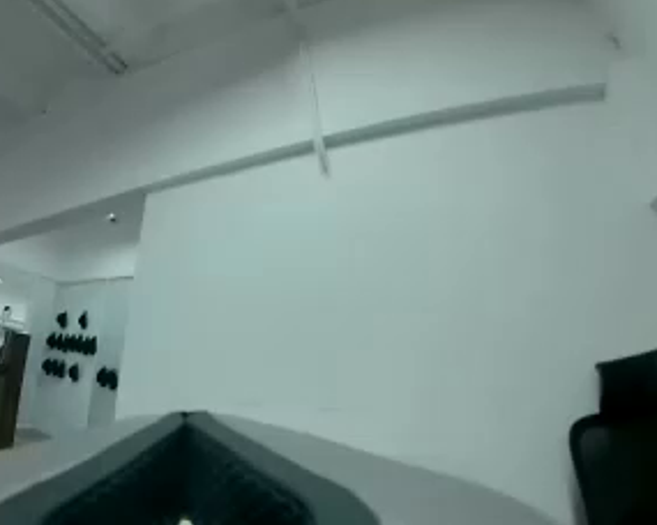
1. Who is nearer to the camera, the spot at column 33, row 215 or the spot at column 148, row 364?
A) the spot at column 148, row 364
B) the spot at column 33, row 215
A
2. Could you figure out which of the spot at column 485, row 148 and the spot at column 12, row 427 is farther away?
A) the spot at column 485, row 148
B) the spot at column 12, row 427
B
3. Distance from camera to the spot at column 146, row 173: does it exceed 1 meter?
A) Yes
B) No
A
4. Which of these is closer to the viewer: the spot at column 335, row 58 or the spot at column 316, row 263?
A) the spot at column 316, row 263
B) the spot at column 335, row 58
A
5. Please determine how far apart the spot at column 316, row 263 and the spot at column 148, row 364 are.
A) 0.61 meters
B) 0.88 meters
B
